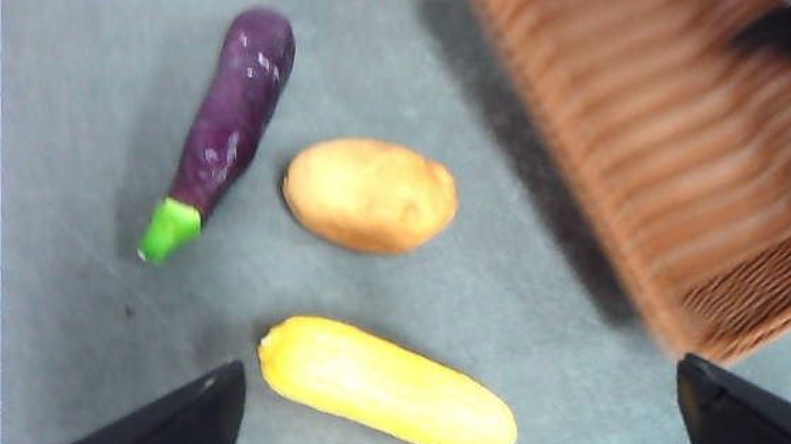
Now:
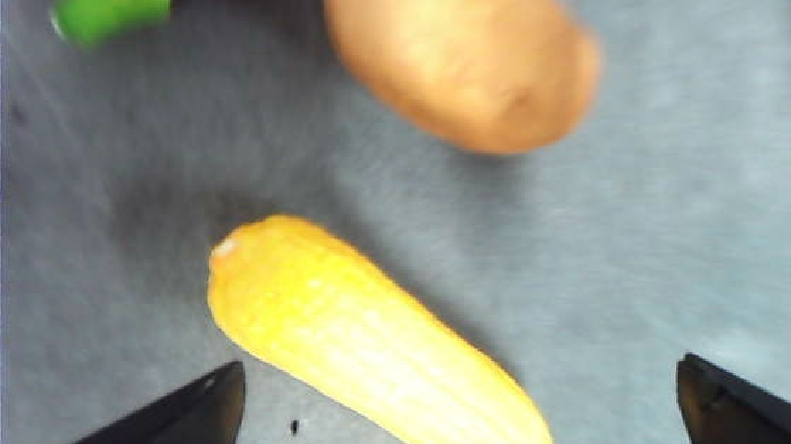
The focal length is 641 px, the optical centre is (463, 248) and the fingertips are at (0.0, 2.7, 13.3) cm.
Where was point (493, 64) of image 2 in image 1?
[385, 192]
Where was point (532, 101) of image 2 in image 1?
[416, 206]
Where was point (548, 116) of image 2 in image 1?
[431, 213]
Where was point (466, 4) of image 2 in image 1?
[360, 167]
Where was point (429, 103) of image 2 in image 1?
[359, 226]
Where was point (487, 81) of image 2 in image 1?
[385, 202]
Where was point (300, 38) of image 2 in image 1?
[278, 227]
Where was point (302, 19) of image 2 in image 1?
[276, 216]
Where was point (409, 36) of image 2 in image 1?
[334, 192]
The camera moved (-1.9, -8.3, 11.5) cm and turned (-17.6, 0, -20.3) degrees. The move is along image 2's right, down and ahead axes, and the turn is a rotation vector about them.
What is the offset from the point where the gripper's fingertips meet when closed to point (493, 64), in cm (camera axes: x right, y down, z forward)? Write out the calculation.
In image 1: (385, 192)
Lens distortion: small
Without the rotation = (385, 192) rotated by (17.6, 0, 20.3) degrees = (441, -41)
Parallax in y = -41 - 64 = -105 px
Pixels from centre = -41 - 248 = -289 px
Depth = (focal length * move down - pixels from centre * move ahead) / parallax = (641 * (-8.3) - (-289) * 11.5) / (-105) = (-5320.3 - (-3323.5)) / (-105) = -1996.8 / (-105) = 19.0 cm
Right of the camera = (x - centre x) * depth / focal length = (493 - 463) * 19.0 / 641 = 0.9 cm
Down from the camera = (y - centre y) * depth / focal length = (64 - 248) * 19.0 / 641 = -5.5 cm
Offset = (right, down, depth) - fingertips = (0.9, -5.5, 19.0) - (0.0, 2.7, 13.3) = (0.9, -8.2, 5.7) cm
Between the fingers? no
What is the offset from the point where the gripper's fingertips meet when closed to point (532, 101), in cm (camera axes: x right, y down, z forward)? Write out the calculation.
In image 1: (416, 206)
Lens distortion: small
Without the rotation = (416, 206) rotated by (17.6, 0, 20.3) degrees = (468, -13)
Parallax in y = -13 - 101 = -114 px
Pixels from centre = -13 - 248 = -261 px
Depth = (focal length * move down - pixels from centre * move ahead) / parallax = (641 * (-8.3) - (-261) * 11.5) / (-114) = (-5320.3 - (-3001.5)) / (-114) = -2318.8 / (-114) = 20.3 cm
Right of the camera = (x - centre x) * depth / focal length = (532 - 463) * 20.3 / 641 = 2.2 cm
Down from the camera = (y - centre y) * depth / focal length = (101 - 248) * 20.3 / 641 = -4.7 cm
Offset = (right, down, depth) - fingertips = (2.2, -4.7, 20.3) - (0.0, 2.7, 13.3) = (2.2, -7.4, 7.0) cm
Between the fingers? no
